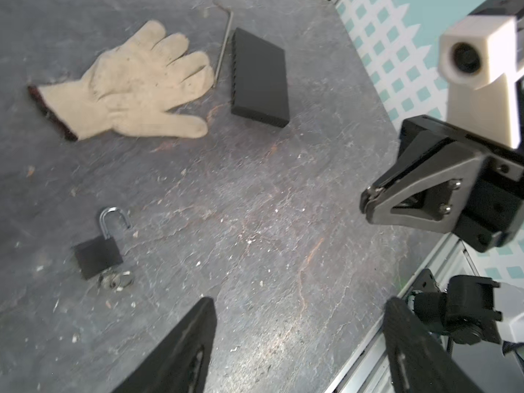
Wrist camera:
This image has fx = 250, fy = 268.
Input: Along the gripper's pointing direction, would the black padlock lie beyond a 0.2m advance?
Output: No
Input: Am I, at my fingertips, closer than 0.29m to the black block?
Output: No
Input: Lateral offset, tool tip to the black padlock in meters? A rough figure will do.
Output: Left: 0.20m
